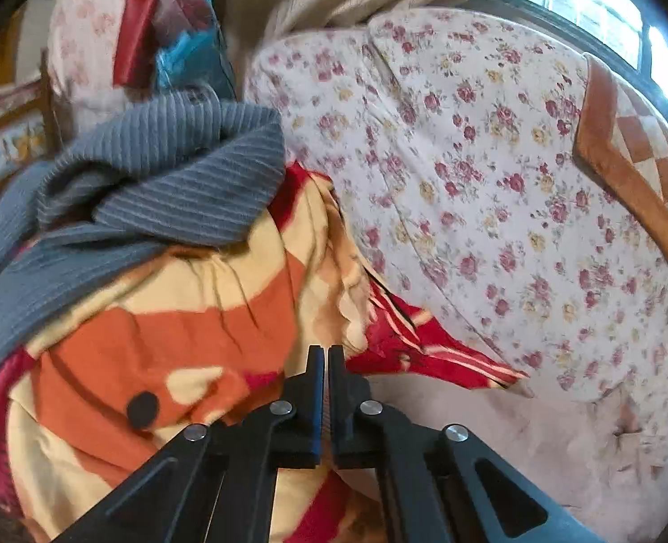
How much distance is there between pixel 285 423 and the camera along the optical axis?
0.073m

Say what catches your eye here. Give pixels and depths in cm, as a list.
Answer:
- grey ribbed knit garment (148, 184): 17.3 cm

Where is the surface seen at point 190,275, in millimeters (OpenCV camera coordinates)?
(-117, 3, 202)

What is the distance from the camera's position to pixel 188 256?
0.696 feet

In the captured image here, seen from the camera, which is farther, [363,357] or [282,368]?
[363,357]

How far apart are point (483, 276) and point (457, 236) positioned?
60mm

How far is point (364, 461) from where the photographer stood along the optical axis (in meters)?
0.065

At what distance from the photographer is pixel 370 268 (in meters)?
0.358

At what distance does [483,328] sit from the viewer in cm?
31.2

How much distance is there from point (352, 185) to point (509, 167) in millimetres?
224

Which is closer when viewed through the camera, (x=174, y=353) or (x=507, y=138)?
(x=174, y=353)

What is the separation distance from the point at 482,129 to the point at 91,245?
18.34 inches

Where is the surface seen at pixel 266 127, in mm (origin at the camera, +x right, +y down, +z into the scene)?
(-56, -124, 208)

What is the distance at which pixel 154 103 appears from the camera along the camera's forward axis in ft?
0.534

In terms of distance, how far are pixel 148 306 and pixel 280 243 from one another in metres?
0.129

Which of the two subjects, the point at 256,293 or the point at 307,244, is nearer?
the point at 256,293

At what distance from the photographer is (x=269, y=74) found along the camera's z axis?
0.405 m

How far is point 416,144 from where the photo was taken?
34.3 centimetres
